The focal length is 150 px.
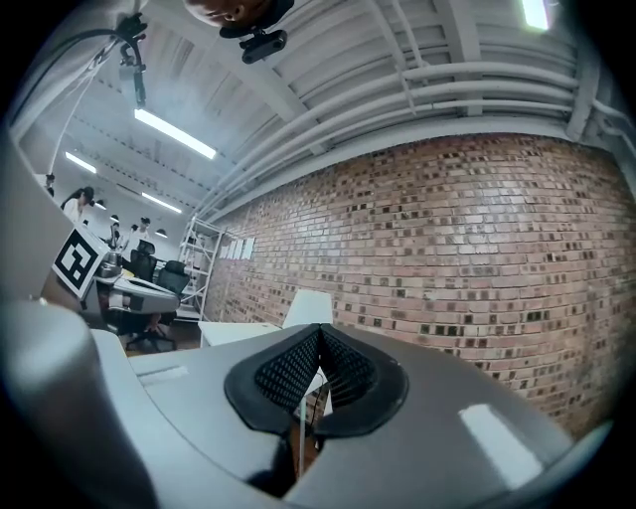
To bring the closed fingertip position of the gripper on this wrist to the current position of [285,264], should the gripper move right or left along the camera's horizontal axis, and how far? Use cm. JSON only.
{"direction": "left", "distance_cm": 31.1}

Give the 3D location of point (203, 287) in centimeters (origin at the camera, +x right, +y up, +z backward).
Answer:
(-215.3, -68.3, -230.1)

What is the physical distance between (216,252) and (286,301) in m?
2.23

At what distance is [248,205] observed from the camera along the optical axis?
2330 millimetres

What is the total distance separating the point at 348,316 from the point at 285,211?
126.5 centimetres

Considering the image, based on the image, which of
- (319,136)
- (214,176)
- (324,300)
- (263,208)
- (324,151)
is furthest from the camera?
(214,176)

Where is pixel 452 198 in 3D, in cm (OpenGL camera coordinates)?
(82.0, 32.5, -72.1)

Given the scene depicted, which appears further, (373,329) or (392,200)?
(392,200)

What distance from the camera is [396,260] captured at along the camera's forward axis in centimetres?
83.3

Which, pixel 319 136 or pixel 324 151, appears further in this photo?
pixel 324 151

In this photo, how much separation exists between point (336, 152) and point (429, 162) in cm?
97.5

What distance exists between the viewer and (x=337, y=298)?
0.97 metres

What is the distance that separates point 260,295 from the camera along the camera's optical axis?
1420 mm

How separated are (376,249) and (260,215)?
1618mm

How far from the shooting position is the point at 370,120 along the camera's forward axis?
1.02 metres

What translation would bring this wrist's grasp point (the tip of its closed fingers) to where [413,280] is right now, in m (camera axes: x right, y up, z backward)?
(0.526, -0.114, -0.637)

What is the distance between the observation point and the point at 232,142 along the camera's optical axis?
1.83m

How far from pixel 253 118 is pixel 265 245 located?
1.66 meters

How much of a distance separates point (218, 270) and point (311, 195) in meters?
2.08

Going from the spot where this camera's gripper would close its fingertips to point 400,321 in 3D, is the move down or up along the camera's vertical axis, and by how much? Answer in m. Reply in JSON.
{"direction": "down", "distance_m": 0.333}

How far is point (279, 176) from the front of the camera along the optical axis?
2018 millimetres

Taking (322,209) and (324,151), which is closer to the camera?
(322,209)

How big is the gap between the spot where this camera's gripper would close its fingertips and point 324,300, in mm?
482

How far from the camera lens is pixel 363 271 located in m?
0.93

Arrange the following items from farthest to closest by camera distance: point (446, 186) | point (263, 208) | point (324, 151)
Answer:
point (263, 208), point (324, 151), point (446, 186)

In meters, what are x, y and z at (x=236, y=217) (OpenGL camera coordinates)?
(-1.557, 0.620, -2.518)

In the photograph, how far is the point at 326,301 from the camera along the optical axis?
0.57 meters
